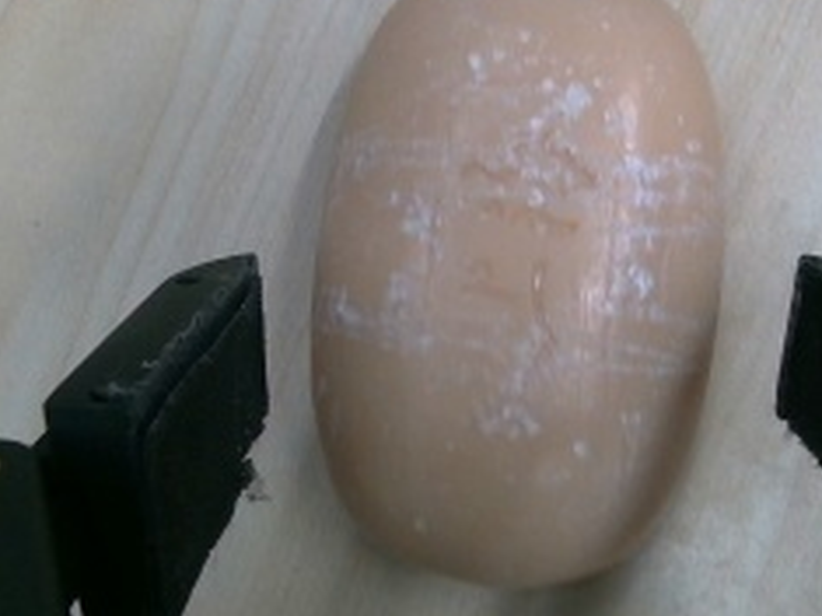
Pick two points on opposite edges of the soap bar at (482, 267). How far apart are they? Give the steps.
Physical size ≈ 5.5 cm
Edges: (318, 248), (714, 295)
Size in pixels = √((714 - 318)² + (295 - 248)²) = 399 px
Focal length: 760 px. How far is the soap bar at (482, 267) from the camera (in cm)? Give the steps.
Depth = focal length · physical size / size in pixels = 760 · 5.5 / 399 = 10.5 cm
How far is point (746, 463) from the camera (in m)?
0.122
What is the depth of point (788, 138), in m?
0.128
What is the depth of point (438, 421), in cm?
9.8
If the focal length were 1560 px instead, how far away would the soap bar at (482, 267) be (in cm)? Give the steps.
Depth = focal length · physical size / size in pixels = 1560 · 5.5 / 399 = 21.5 cm
